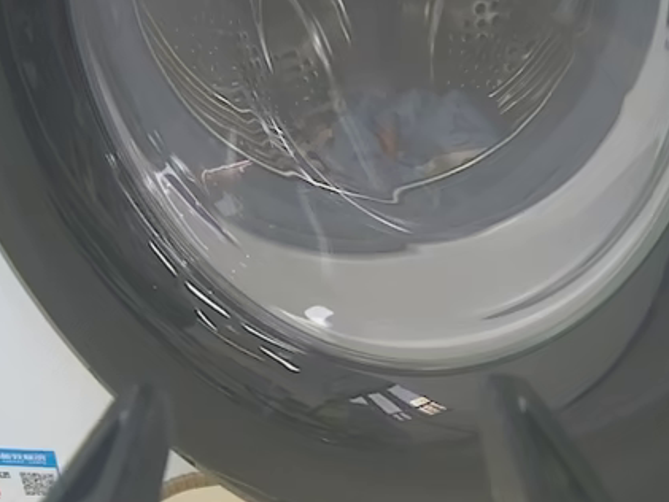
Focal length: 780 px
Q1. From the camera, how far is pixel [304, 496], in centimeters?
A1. 37.0 cm.

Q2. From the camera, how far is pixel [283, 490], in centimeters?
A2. 37.5 cm.

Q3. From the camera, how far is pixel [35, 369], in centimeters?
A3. 50.7 cm.

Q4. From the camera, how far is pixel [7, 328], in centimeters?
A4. 49.0 cm.

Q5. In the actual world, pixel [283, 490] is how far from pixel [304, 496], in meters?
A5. 0.011 m.

